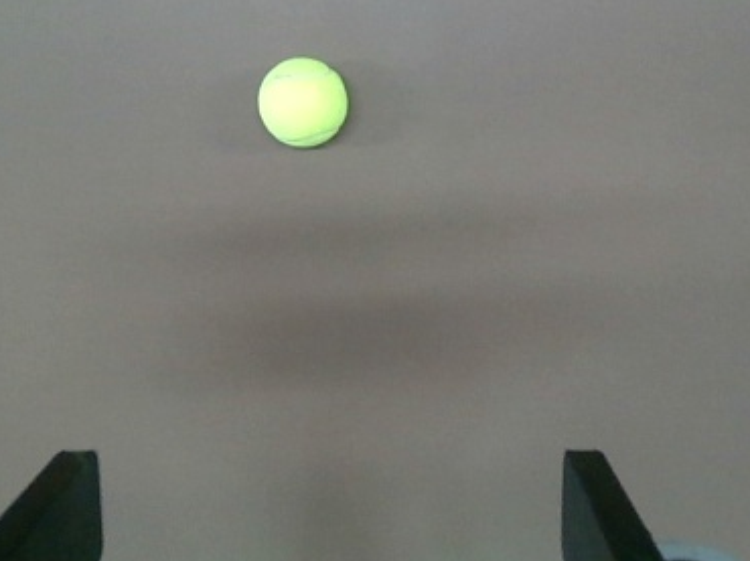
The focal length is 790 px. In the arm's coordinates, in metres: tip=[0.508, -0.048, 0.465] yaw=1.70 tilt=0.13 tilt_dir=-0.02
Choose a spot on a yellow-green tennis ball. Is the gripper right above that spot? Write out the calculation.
Yellow-green tennis ball: pixel (303, 92)
Going straight down, the gripper lands at: (380, 120)
Gap right in the picture ≈ -0.056 m
Gap up in the picture ≈ 0.027 m
Picture right, in the arm's axes = (cos(yaw), sin(yaw)) = (cos(1.70), sin(1.70)) = (-0.129, 0.992)
Picture up, in the arm's axes = (-sin(yaw), cos(yaw)) = (-0.992, -0.129)
Move = gap right × picture right + gap up × picture up = -0.056 × (-0.129, 0.992) + 0.027 × (-0.992, -0.129) = (-0.020, -0.059) m
Target = tip + move = (0.508, -0.048) + (-0.020, -0.059) = (0.488, -0.107) m
Length of the move = √((-0.020)² + (-0.059)²) = 0.062 m
Lined up (within 0.02 m)? 0.062 ≥ 0.02, so no
